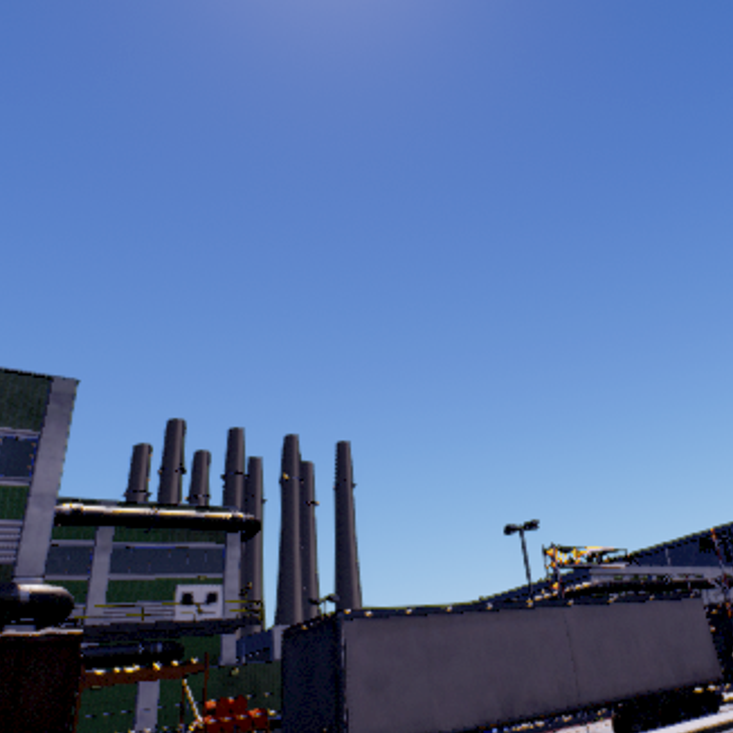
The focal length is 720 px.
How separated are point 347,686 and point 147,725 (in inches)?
936

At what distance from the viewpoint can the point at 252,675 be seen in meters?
41.8

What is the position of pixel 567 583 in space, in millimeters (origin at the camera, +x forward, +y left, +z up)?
(70405, -19742, -20002)

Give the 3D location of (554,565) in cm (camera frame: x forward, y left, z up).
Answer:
(4499, -1181, -1171)

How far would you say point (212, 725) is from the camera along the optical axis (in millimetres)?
31394

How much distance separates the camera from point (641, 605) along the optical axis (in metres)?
24.4

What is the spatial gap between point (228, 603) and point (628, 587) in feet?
125

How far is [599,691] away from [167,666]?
1667 centimetres

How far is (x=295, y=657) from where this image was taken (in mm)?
19551

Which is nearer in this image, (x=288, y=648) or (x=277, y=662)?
(x=288, y=648)

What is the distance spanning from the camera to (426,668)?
19.1 metres

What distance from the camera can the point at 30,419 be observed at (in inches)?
1246

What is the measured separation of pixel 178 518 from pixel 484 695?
107ft

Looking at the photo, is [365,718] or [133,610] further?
[133,610]

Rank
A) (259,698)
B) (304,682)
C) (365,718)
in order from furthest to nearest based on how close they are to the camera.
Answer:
(259,698)
(304,682)
(365,718)

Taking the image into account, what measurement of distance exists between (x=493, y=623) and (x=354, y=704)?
471 centimetres

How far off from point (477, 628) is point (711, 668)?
10.6 metres

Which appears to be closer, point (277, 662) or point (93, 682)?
point (93, 682)

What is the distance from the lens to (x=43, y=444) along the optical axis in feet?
103

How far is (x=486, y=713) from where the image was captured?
64.3 ft

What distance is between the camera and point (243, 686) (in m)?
41.4

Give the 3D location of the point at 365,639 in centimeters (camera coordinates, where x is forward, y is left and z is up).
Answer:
(1852, -26, -616)

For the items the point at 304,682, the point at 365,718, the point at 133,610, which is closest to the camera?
the point at 365,718
